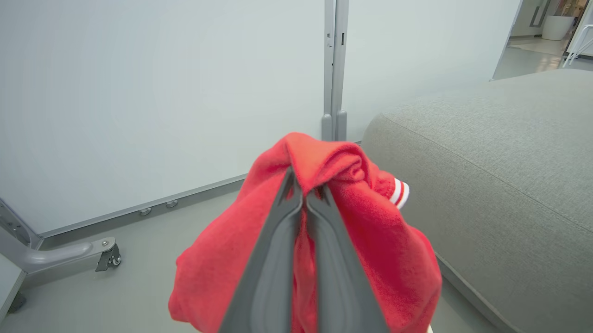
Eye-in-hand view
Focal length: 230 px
[request] What is the direct line distance between the point at x=145, y=214 and the point at x=70, y=149 (cm)?
[reply] approx. 30.9 centimetres
[request] distance camera the point at x=145, y=214
I need it in cm.
[reply] approx. 76.4 centimetres
[request] Which of these is closer to the viewer: the point at x=521, y=67 or the point at x=248, y=71?
[reply] the point at x=248, y=71
[request] Camera-to-point at x=46, y=242 range (cm)?
[reply] approx. 65.9 centimetres
[request] From the point at x=46, y=242, how far is the point at x=540, y=245 (cm)?
[reply] approx. 119.8 centimetres
[request] Give me the direct distance from the point at x=362, y=89 to the point at x=248, y=71. I need it in cm.
[reply] approx. 42.8 centimetres
[request] How far does the camera sit from the point at x=70, y=149 (cm)?
[reply] approx. 54.8 centimetres
